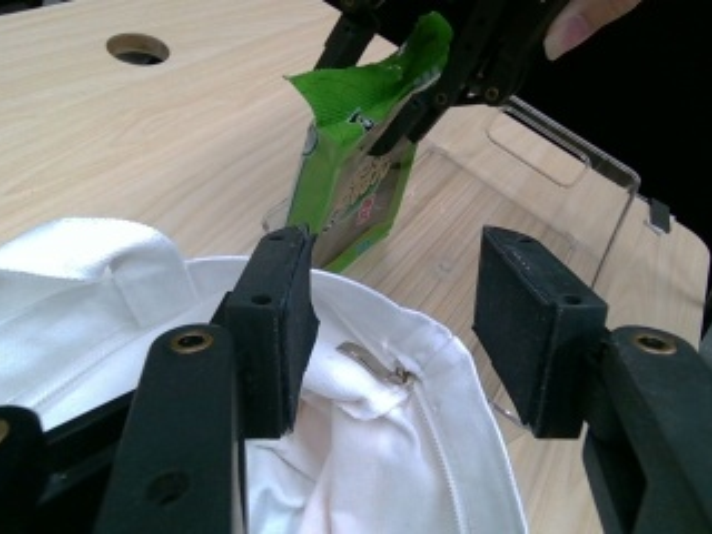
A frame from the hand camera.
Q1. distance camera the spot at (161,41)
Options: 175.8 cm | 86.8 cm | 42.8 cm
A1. 42.8 cm

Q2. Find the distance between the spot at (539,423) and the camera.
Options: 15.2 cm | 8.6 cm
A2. 8.6 cm

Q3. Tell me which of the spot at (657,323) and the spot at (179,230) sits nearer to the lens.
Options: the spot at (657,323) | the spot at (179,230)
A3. the spot at (179,230)

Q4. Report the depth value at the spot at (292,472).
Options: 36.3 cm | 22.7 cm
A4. 22.7 cm

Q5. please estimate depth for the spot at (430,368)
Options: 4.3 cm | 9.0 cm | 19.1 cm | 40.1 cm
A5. 19.1 cm

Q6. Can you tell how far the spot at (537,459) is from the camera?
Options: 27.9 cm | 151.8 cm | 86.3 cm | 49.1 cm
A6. 27.9 cm

